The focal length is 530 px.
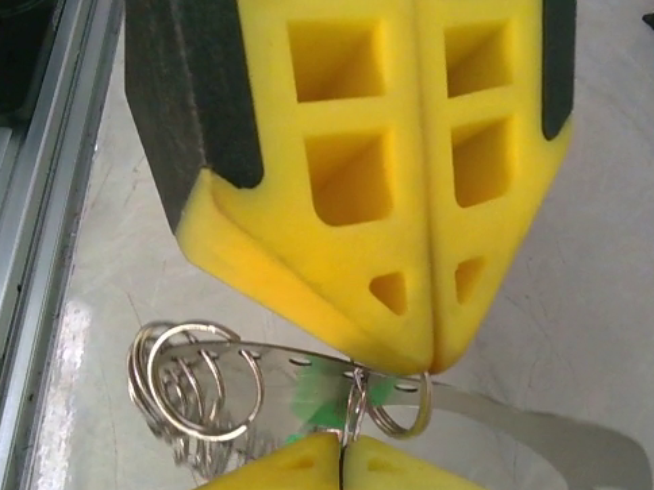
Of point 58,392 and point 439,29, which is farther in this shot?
point 58,392

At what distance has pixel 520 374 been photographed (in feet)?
0.846

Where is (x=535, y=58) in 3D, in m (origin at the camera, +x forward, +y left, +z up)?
(0.067, -0.026, 0.023)

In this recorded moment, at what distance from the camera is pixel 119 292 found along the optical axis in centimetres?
25.4

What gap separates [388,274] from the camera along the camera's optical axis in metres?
0.064

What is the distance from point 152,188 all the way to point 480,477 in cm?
21.7

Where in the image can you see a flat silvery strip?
(556,447)

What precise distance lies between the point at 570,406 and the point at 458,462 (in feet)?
0.216

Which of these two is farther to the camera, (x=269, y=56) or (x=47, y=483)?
(x=47, y=483)

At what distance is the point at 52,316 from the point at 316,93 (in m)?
0.233

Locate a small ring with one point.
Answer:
(383, 406)

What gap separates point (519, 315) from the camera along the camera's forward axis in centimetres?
27.5

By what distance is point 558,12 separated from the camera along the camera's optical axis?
0.220 feet

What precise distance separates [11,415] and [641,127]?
15.99 inches

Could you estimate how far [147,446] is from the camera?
0.722 feet

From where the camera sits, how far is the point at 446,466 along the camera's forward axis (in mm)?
231

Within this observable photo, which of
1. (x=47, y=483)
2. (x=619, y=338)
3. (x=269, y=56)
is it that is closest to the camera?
(x=269, y=56)

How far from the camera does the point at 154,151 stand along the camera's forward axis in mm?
78

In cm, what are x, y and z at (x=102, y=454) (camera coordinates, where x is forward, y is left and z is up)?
(21.6, 9.3, -8.7)
